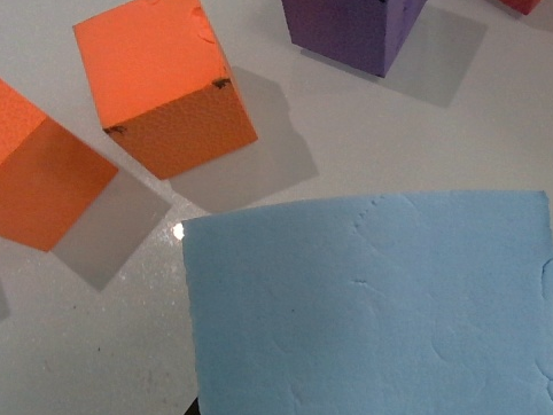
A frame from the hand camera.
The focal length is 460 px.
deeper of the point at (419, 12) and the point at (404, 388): the point at (419, 12)
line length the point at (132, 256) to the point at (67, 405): 79 millimeters
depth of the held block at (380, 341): 64 millimeters
